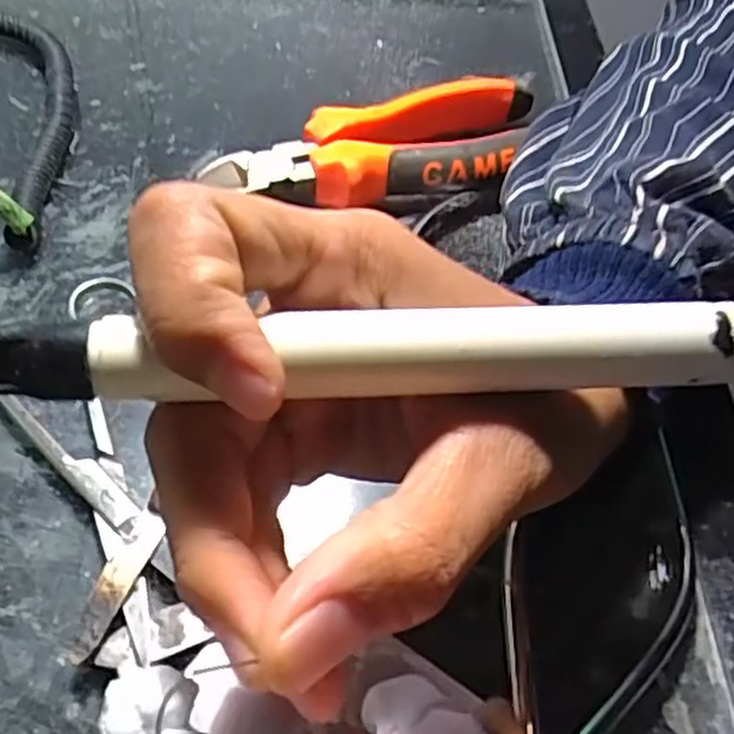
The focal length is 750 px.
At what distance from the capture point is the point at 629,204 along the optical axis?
0.212m

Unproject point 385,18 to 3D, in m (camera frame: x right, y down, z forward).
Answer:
(0.009, -0.191, 0.410)

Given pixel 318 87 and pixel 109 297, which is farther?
pixel 318 87

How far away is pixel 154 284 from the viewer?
4.53 inches

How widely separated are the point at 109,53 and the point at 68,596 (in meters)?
0.276

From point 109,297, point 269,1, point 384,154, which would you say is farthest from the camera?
point 269,1

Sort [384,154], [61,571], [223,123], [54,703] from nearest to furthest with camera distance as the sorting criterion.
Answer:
1. [54,703]
2. [61,571]
3. [384,154]
4. [223,123]

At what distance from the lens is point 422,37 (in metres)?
0.398

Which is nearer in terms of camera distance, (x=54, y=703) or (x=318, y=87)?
(x=54, y=703)

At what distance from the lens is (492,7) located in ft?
1.391

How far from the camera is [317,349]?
128 mm

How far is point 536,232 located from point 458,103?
0.392 ft

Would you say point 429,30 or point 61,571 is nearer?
point 61,571

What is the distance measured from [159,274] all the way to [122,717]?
0.250 feet

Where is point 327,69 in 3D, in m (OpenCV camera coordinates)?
(-0.020, -0.146, 0.364)

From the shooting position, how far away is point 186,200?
121 mm

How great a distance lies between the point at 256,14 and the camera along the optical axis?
1.303ft

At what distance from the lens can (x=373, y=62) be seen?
1.236ft

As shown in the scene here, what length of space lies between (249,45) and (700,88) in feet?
0.715

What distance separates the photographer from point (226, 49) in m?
0.375

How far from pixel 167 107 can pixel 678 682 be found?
297mm

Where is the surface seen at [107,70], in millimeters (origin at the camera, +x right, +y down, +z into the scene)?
(-125, -142, 350)

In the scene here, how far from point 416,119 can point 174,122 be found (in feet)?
0.355
